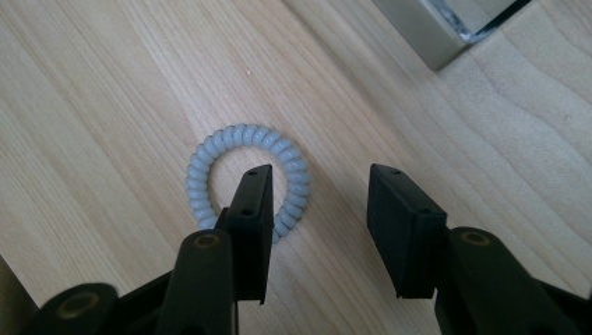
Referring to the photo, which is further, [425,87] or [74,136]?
[74,136]

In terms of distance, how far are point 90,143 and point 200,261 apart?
11.6cm

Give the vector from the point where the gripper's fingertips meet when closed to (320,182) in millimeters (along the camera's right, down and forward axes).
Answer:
(1, 0, 13)

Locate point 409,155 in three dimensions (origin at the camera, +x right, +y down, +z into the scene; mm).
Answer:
(45, -5, 118)

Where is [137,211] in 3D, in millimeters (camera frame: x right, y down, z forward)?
(-73, 21, 140)

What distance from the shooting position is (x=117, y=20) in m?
0.135

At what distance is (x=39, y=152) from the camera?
0.481ft

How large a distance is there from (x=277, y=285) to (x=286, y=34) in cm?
10.6

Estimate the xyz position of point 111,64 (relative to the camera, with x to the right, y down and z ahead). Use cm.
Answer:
(-8.4, -4.7, 13.7)

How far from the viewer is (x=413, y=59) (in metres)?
0.116

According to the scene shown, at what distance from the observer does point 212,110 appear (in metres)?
0.131

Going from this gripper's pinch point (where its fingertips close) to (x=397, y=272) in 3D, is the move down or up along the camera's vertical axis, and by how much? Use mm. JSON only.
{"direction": "down", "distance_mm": 20}

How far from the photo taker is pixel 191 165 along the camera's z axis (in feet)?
0.432

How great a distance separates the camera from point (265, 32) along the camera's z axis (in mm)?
125

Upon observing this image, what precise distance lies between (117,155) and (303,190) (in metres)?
0.088

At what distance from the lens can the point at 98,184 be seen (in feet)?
0.467

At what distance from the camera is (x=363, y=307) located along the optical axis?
0.125 m

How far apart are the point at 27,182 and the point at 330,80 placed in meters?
0.155

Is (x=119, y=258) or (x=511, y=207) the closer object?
(x=511, y=207)

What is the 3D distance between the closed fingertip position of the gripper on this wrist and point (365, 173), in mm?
22

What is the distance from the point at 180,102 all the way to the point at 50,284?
0.374 ft

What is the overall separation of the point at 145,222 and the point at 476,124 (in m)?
0.146

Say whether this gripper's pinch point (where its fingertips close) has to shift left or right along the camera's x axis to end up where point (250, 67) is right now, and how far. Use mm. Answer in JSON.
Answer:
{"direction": "left", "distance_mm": 28}

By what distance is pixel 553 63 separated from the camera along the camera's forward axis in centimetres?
10.8

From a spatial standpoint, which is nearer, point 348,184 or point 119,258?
point 348,184
